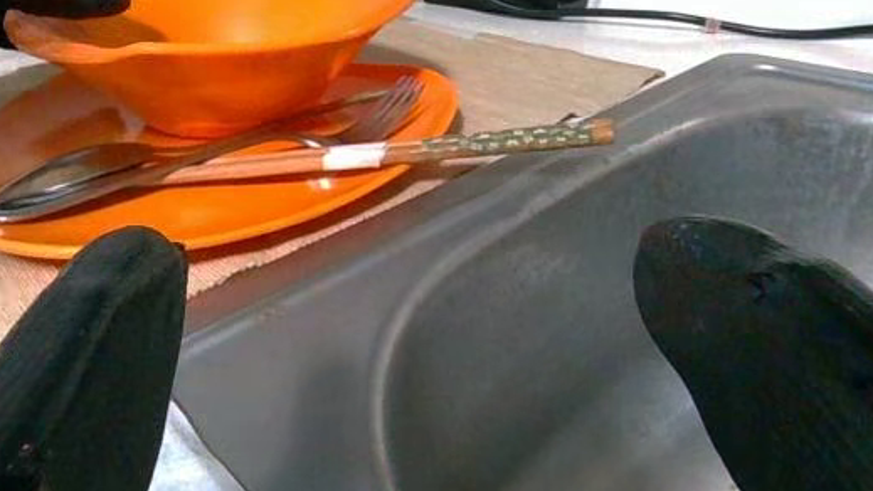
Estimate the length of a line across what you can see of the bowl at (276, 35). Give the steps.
True size ≈ 14.3 cm
Edge pixels: (82, 79), (407, 7)
Size in pixels = sqrt((407 - 82)^2 + (79 - 7)^2) = 333 px
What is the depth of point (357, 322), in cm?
19.9
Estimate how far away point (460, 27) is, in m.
0.507
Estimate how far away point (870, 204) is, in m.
0.332
